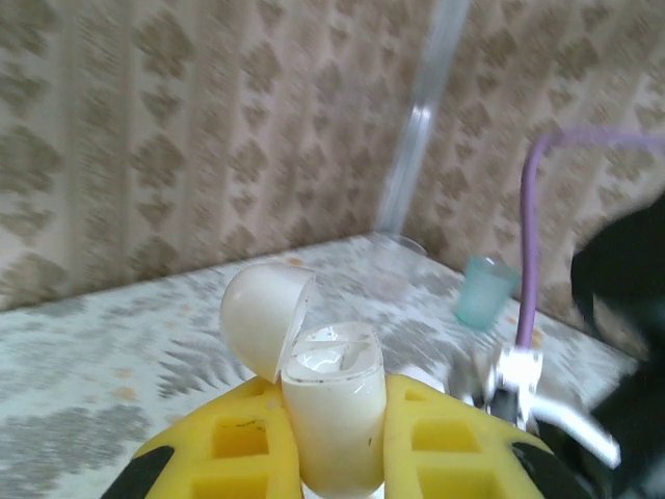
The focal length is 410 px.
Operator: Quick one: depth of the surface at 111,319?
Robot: It's about 45.9 cm away.
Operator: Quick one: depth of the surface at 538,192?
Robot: It's about 76.4 cm away.
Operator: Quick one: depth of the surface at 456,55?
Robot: It's about 82.3 cm away.
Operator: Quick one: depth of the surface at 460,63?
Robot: It's about 82.1 cm away.
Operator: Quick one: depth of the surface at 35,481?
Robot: It's about 28.3 cm away.
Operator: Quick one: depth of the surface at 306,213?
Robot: It's about 76.1 cm away.
